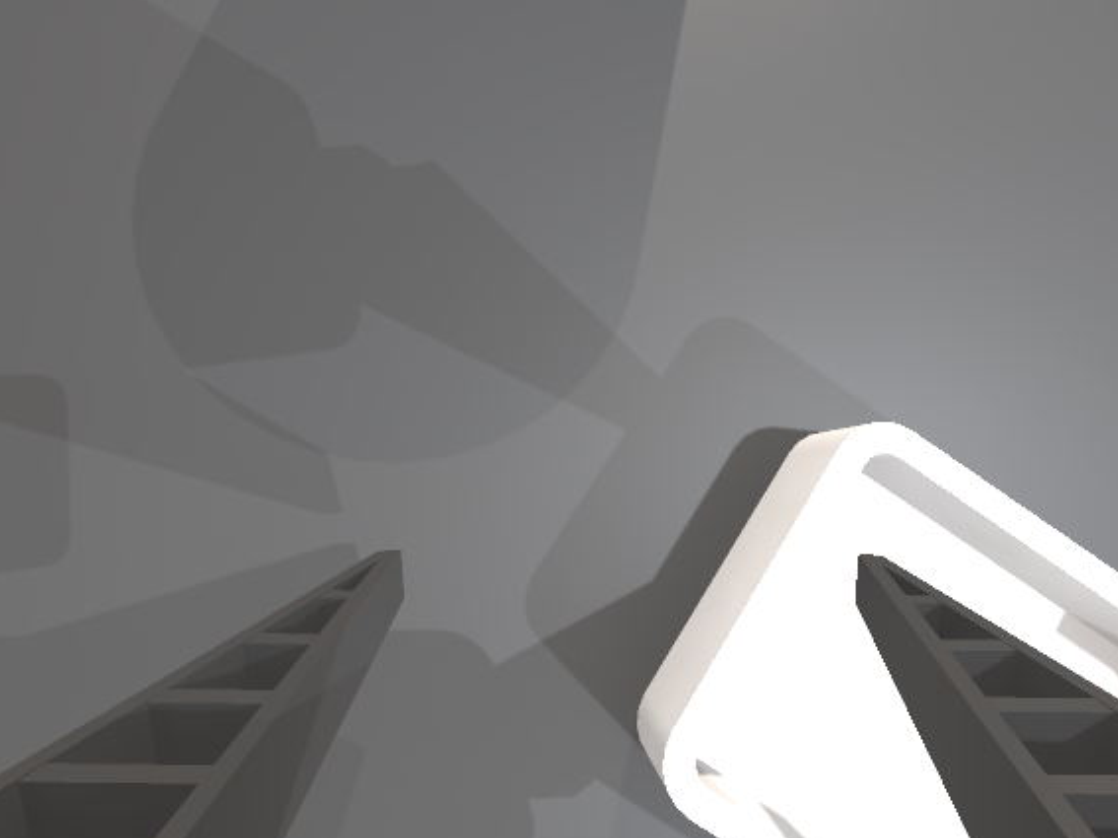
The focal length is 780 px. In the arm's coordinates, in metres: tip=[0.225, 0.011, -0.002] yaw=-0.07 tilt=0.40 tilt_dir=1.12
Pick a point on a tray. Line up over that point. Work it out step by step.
Tray: pixel (827, 685)
Spot straight below the gripper: (610, 563)
Gap right in the image ≈ 0.041 m
Gap up in the image ≈ -0.023 m
Image right, in the arm's axes = (cos(yaw), sin(yaw)) = (cos(-0.07), sin(-0.07)) = (0.998, -0.070)
Image up, in the arm's axes = (-sin(yaw), cos(yaw)) = (0.070, 0.998)
Move = gap right · image right + gap up · image up = 0.041 · (0.998, -0.070) + (-0.023) · (0.070, 0.998) = (0.039, -0.026) m
Goal = tip + move = (0.225, 0.011) + (0.039, -0.026) = (0.264, -0.015) m
Length of the move = √(0.039² + (-0.026)²) = 0.047 m
Lined up to begin with (within 0.02 m)? 0.047 ≥ 0.02, so no
